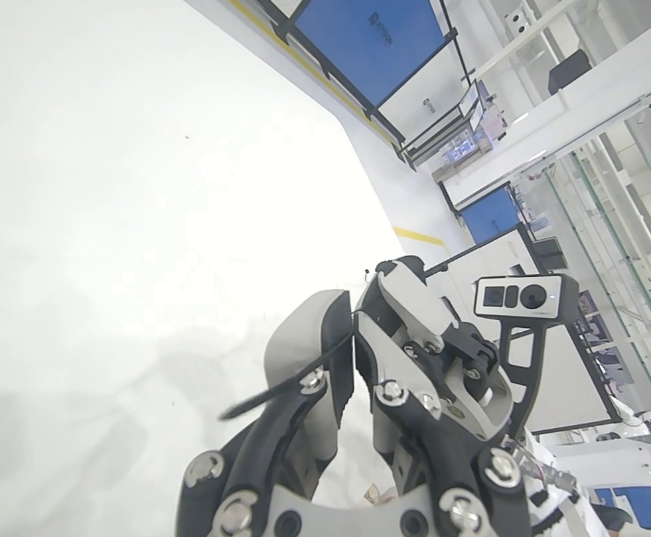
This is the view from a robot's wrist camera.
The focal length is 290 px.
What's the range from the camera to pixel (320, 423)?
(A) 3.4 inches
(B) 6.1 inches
A
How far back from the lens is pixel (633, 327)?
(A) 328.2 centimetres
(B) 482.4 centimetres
A
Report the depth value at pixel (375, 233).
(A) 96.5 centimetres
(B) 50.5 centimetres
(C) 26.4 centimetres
B
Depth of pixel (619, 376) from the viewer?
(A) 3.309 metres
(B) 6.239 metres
A
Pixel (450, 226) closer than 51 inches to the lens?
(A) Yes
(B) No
B
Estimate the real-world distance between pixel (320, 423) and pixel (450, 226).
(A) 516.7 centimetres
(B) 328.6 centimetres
B
